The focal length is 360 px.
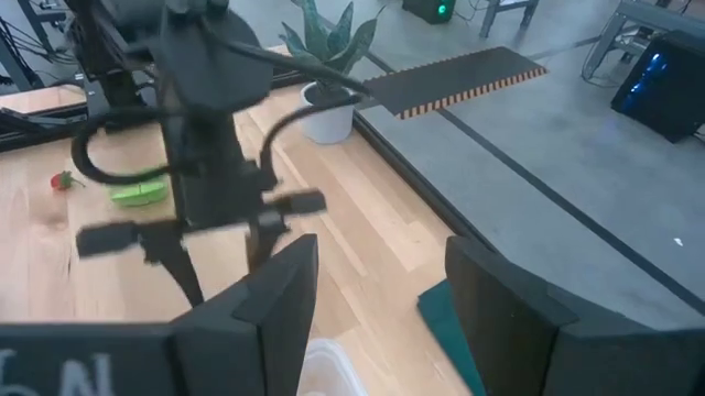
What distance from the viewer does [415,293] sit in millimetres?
455

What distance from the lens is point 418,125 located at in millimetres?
2256

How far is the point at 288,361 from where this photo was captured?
7.5 centimetres

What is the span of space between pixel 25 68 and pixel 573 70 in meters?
3.578

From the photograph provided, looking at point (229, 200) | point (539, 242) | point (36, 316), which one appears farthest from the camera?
point (539, 242)

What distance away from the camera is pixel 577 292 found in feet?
4.901

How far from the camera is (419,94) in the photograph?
8.271ft

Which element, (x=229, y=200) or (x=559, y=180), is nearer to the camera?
(x=229, y=200)

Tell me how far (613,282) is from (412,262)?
4.940ft

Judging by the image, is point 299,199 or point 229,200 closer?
point 229,200

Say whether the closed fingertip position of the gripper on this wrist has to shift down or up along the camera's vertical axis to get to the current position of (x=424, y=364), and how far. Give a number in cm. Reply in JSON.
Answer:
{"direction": "down", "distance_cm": 16.7}

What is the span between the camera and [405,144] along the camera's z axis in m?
2.113

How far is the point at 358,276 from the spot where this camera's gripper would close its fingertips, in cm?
37.0

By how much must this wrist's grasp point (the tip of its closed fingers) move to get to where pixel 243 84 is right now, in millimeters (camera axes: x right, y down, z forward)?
(-77, -88, 113)

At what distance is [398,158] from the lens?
0.616m

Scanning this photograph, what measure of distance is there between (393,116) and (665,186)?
1596 millimetres

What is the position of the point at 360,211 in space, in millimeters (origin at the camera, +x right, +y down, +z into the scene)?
(14, 23, 546)

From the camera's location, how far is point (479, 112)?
94.60 inches

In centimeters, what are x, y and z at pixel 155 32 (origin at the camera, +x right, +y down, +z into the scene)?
(-13.4, -11.3, 24.4)

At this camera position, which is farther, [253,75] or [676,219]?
[676,219]

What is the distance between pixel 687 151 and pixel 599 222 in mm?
1075

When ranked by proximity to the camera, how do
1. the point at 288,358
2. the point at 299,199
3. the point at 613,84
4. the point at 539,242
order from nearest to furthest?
the point at 288,358
the point at 299,199
the point at 539,242
the point at 613,84

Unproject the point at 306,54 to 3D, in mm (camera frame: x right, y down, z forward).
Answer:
(-68, -214, 539)

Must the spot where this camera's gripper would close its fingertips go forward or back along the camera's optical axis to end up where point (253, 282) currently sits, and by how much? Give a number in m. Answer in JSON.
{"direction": "back", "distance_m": 0.035}

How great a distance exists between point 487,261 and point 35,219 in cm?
63.4

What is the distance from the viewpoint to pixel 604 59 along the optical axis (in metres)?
2.888

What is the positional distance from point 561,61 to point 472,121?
4.691 ft
